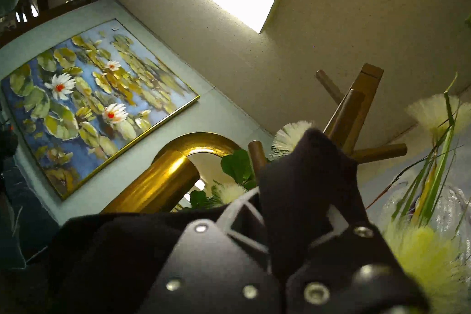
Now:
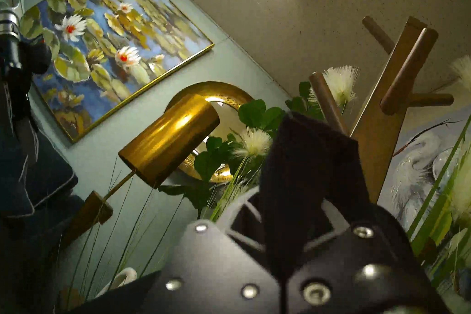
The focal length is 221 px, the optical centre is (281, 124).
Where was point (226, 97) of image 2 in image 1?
[212, 147]
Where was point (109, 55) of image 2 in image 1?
[97, 112]
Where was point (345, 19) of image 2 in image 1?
[319, 64]
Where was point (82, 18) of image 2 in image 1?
[71, 76]
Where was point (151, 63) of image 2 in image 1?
[137, 119]
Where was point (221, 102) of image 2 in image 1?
[207, 153]
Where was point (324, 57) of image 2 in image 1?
[303, 102]
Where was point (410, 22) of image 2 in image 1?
[364, 71]
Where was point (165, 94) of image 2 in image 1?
[151, 148]
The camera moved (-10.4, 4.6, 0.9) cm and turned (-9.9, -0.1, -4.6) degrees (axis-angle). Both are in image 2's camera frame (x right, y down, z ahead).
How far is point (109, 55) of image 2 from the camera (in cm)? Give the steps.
In image 1: (97, 112)
Lens distortion: too large to triangulate
Depth by eye ≈ 133.6 cm
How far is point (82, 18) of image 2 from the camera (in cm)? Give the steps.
In image 1: (71, 76)
Lens distortion: too large to triangulate
Depth by eye ≈ 130.9 cm
